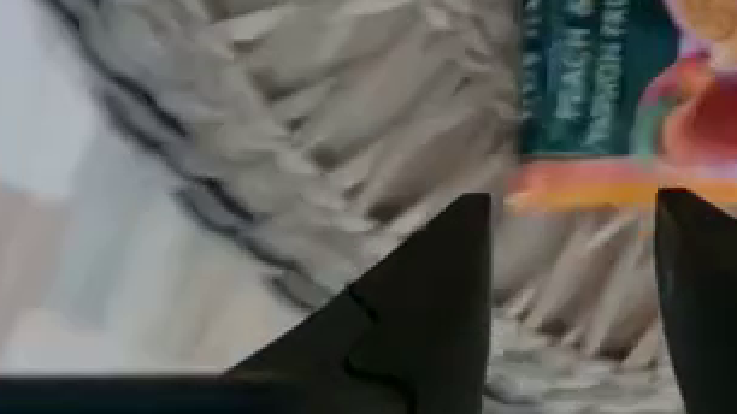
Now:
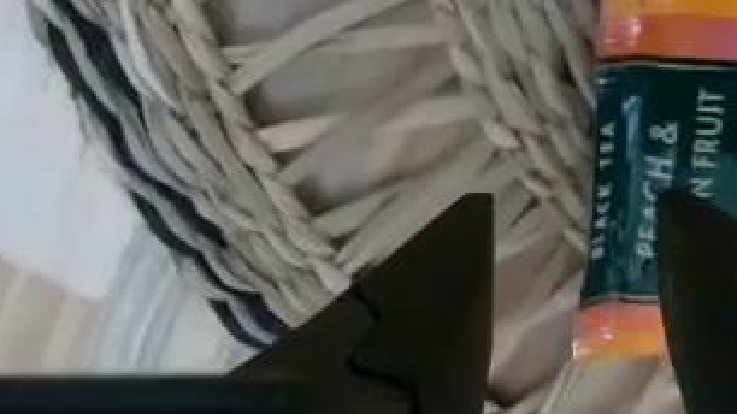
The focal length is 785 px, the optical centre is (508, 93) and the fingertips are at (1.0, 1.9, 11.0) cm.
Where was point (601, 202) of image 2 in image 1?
[528, 70]
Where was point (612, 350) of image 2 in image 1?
[541, 205]
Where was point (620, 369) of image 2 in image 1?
[547, 224]
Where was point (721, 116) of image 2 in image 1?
out of view
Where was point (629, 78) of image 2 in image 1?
out of view
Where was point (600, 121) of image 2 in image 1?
out of view
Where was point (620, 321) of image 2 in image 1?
[547, 179]
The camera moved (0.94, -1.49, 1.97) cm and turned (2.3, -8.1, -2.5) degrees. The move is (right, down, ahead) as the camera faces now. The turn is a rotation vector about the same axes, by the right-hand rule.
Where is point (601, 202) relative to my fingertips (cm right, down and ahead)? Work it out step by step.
In image 1: (528, 70)
Lens distortion: small
With the camera's turn undone = (528, 70) rotated by (-2.3, 8.1, 2.5) degrees = (640, 105)
Parallax in y = 105 - 202 = -97 px
Pixels from centre = 105 - 93 = 12 px
Depth = (focal length * move down - pixels from centre * move ahead) / parallax = (785 * (-1.49) - 12 * 1.97) / (-97) = (-1169.65 - 23.64) / (-97) = -1193.29 / (-97) = 12.3 cm
Right of the camera = (x - centre x) * depth / focal length = (601 - 508) * 12.3 / 785 = 1.5 cm
Down from the camera = (y - centre y) * depth / focal length = (202 - 93) * 12.3 / 785 = 1.7 cm
From the fingertips = (right, down, depth) - fingertips = (1.5, 1.7, 12.3) - (1.0, 1.9, 11.0) = (0.5, -0.2, 1.3) cm
If I closed now, would that point be between the fingertips? maybe
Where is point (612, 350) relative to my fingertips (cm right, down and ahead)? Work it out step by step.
In image 1: (541, 205)
Lens distortion: small
With the camera's turn undone = (541, 205) rotated by (-2.3, 8.1, 2.5) degrees = (648, 243)
Parallax in y = 243 - 350 = -107 px
Pixels from centre = 243 - 93 = 150 px
Depth = (focal length * move down - pixels from centre * move ahead) / parallax = (785 * (-1.49) - 150 * 1.97) / (-107) = (-1169.65 - 295.5) / (-107) = -1465.15 / (-107) = 13.7 cm
Right of the camera = (x - centre x) * depth / focal length = (612 - 508) * 13.7 / 785 = 1.8 cm
Down from the camera = (y - centre y) * depth / focal length = (350 - 93) * 13.7 / 785 = 4.5 cm
From the fingertips = (right, down, depth) - fingertips = (1.8, 4.5, 13.7) - (1.0, 1.9, 11.0) = (0.8, 2.6, 2.7) cm
If I closed now, would that point be between the fingertips? no
